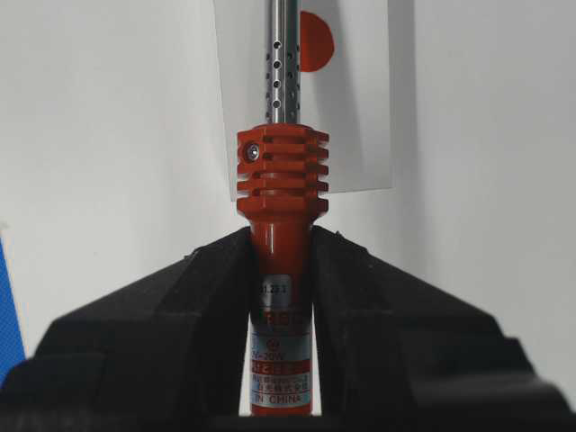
Q: Need to know the nearer one: the point at 158,121 or the point at 33,379.
A: The point at 33,379
Q: For this image, is the camera closer to the point at 494,356 or not, when compared with the point at 128,212? Reply YES or NO.
A: YES
Q: I'd like the distance from the camera to the point at 493,19. Report lengths in cm.
A: 20.6 cm
Q: Which sits closer to the camera, the point at 260,224 or the point at 169,337, in this frame?
A: The point at 169,337
